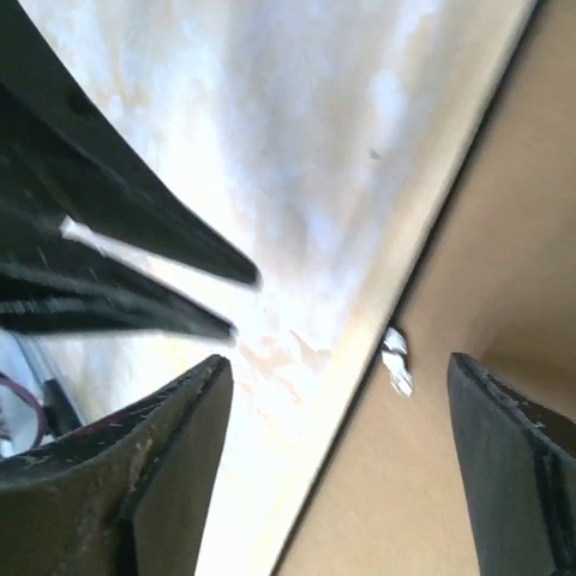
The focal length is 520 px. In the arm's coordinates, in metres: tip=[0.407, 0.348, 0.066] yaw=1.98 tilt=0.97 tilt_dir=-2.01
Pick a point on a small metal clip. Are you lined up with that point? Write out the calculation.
Small metal clip: pixel (393, 347)
Where the gripper would land, going straight down: (428, 332)
Offset right in the picture ~ -0.016 m
Offset up in the picture ~ -0.009 m
Picture right, in the arm's axes = (cos(yaw), sin(yaw)) = (cos(1.98), sin(1.98)) = (-0.398, 0.917)
Picture up, in the arm's axes = (-sin(yaw), cos(yaw)) = (-0.917, -0.398)
Move = offset right * picture right + offset up * picture up = -0.016 * (-0.398, 0.917) + (-0.009) * (-0.917, -0.398) = (0.015, -0.011) m
Goal = tip + move = (0.407, 0.348) + (0.015, -0.011) = (0.422, 0.337) m
Distance to move = sqrt(0.015**2 + (-0.011)**2) = 0.019 m
Lined up (within 0.02 m)? 0.019 < 0.02, so yes
